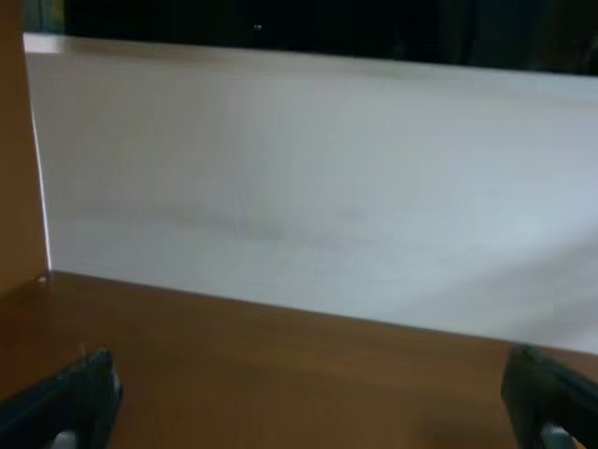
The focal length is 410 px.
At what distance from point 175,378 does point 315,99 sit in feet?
1.32

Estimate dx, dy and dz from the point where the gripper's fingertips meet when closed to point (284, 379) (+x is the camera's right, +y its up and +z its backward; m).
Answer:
(-0.020, -0.157, -0.403)

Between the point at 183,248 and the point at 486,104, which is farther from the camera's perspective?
the point at 183,248

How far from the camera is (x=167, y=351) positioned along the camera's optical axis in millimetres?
538

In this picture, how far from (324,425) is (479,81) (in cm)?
45.8

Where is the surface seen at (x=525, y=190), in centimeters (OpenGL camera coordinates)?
(31.0, 4.7, -54.0)

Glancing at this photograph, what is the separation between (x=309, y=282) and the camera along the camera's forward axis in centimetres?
64.5

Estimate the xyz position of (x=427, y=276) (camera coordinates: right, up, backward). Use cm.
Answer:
(19.5, -7.8, -60.4)

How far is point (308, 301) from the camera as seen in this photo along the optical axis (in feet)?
2.15

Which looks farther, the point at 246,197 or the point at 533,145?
the point at 246,197

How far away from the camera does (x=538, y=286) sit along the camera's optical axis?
576 millimetres

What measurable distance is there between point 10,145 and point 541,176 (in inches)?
30.61

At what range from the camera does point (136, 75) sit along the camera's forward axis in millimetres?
603

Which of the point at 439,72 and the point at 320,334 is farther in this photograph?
the point at 320,334

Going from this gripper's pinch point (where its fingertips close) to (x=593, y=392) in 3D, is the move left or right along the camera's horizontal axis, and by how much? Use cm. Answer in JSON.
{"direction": "right", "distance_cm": 4.8}

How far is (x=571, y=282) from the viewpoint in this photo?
0.56 metres

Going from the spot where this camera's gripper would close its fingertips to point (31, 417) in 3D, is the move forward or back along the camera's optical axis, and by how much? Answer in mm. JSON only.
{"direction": "back", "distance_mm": 27}

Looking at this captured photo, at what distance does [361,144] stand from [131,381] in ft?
1.38

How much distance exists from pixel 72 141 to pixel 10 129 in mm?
85

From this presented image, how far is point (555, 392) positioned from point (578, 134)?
557 mm

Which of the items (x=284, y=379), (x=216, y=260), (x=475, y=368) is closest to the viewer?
(x=284, y=379)

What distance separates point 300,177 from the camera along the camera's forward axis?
1.958 feet

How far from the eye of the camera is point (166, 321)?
0.60 metres

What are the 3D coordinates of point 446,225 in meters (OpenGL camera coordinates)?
(0.213, -0.001, -0.574)

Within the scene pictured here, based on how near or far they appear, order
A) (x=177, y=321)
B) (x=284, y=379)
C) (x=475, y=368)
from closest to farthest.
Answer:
1. (x=284, y=379)
2. (x=475, y=368)
3. (x=177, y=321)

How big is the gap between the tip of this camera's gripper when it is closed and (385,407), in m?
0.42

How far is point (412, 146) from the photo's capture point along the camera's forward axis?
552 millimetres
